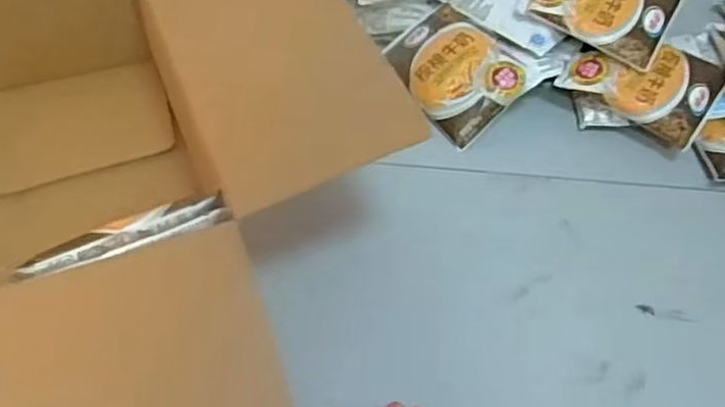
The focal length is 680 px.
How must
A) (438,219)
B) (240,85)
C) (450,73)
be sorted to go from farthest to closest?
(450,73)
(438,219)
(240,85)

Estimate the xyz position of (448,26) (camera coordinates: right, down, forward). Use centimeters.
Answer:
(8.3, -17.1, 65.9)

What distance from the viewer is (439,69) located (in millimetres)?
637

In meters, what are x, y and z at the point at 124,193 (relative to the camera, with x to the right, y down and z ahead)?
(-0.200, -0.009, 0.575)

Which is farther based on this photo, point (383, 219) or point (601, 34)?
point (601, 34)

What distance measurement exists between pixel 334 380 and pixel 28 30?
15.31 inches

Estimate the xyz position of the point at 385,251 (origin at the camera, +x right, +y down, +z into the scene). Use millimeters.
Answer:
(19, 40, 562)

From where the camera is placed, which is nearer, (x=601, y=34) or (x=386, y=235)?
(x=386, y=235)

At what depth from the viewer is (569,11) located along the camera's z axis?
63.8cm

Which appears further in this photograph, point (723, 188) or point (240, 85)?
point (723, 188)

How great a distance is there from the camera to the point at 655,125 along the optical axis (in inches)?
24.63

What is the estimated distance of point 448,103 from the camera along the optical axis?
62.7cm

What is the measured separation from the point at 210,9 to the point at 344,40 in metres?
0.114

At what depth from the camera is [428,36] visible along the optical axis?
65.8 cm

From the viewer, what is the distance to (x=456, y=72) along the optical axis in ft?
2.072

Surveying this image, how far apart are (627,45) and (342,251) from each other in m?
0.331

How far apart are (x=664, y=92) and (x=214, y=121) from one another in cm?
41.0

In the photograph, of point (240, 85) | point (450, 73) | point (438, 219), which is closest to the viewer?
point (240, 85)

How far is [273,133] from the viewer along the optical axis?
1.511 ft

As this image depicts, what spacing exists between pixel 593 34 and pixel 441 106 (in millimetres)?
160

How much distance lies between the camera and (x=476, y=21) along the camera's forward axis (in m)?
0.670

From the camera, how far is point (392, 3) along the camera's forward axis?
68.5 centimetres

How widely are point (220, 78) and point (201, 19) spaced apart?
0.064m
